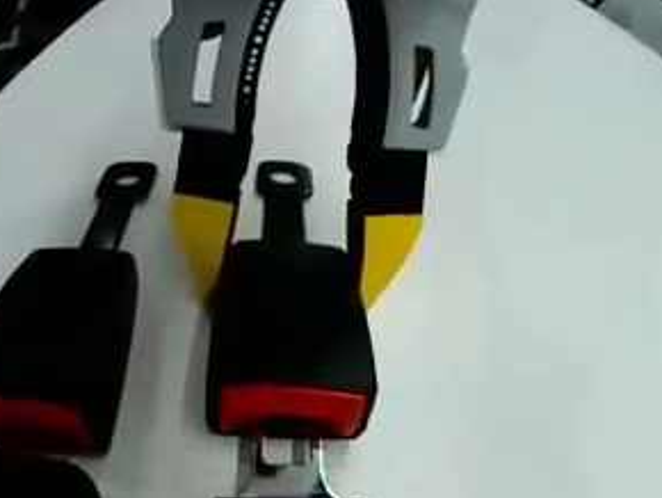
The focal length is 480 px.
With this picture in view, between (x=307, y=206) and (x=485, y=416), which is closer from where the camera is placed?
(x=485, y=416)

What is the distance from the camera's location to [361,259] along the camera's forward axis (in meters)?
0.17

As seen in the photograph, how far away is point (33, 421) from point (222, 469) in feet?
0.21

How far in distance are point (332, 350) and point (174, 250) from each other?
0.10 metres

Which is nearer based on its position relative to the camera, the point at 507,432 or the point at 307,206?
the point at 507,432

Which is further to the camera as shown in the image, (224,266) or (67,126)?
(67,126)

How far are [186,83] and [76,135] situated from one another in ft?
0.56

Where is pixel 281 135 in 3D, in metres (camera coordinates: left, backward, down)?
(0.029, -0.295, -0.070)

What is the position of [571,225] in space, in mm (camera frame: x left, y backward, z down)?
(-157, -289, -19)

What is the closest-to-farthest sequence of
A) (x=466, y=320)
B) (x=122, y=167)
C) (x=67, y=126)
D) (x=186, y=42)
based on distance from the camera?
(x=186, y=42) → (x=466, y=320) → (x=122, y=167) → (x=67, y=126)

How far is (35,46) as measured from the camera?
4.590 feet

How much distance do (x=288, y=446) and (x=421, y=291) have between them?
102 mm

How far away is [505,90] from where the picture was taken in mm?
432

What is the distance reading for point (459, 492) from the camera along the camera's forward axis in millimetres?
154

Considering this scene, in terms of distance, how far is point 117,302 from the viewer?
0.15m

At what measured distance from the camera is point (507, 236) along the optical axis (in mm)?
264

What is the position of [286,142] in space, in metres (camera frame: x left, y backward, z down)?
(0.026, -0.289, -0.065)

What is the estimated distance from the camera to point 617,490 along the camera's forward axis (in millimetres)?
163

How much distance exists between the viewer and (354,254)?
0.18 meters

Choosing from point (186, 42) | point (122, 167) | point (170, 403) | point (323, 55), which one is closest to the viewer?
point (186, 42)

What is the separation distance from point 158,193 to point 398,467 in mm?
174

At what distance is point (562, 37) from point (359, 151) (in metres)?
0.71

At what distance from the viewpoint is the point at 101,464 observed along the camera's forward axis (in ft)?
0.45
